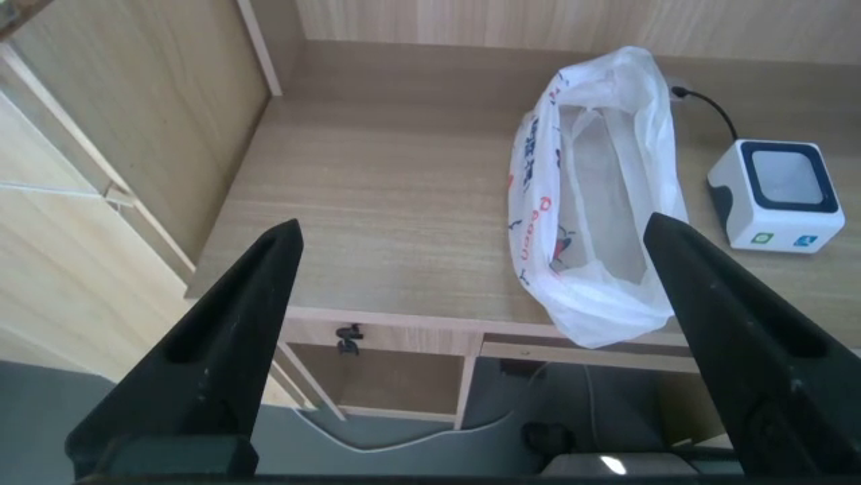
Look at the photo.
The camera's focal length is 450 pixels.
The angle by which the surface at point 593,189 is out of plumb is 81 degrees.
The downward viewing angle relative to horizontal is 55 degrees.
